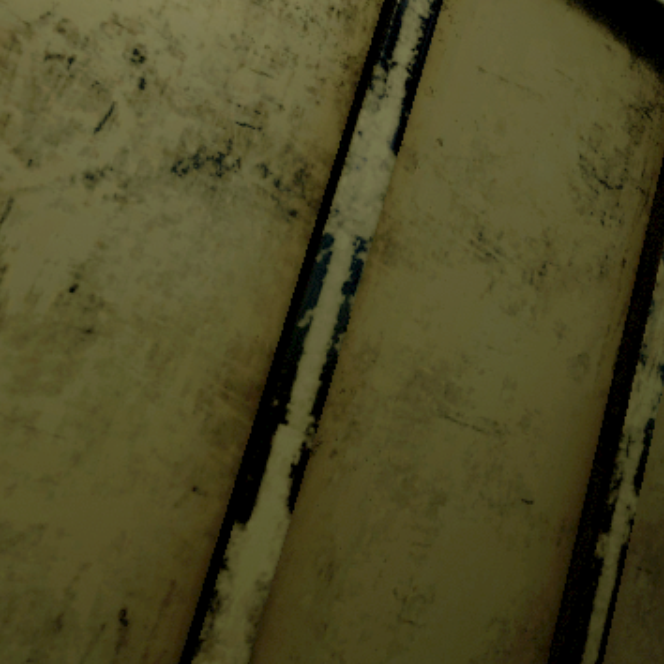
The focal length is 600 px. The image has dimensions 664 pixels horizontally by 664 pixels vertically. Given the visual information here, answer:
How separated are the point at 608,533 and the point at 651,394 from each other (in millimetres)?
463

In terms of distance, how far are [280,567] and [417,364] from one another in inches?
25.4

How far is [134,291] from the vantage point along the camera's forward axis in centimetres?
138

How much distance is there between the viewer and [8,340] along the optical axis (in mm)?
1273

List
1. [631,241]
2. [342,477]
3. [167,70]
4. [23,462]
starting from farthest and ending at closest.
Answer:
[631,241] → [342,477] → [167,70] → [23,462]

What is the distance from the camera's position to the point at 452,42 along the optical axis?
5.64ft

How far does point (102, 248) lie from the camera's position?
4.41 feet

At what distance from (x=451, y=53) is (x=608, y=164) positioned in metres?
0.68

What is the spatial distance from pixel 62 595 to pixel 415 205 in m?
1.30

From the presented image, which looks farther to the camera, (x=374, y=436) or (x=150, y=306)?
(x=374, y=436)

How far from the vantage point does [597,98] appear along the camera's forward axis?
6.42 feet

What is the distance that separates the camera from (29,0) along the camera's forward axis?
126 cm

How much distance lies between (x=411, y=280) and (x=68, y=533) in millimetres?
1058

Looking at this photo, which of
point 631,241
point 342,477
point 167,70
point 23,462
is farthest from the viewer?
point 631,241

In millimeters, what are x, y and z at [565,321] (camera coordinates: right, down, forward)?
(739, -37, 1922)

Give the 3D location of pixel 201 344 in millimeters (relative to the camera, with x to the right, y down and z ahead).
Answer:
(-317, 27, 1445)

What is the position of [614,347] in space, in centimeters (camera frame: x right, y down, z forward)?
(93, 5, 201)

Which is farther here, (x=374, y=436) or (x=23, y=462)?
(x=374, y=436)

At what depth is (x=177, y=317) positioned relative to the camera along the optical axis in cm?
142

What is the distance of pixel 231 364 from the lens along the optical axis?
58.1 inches

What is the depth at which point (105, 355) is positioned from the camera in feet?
4.45

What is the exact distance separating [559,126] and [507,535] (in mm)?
1280
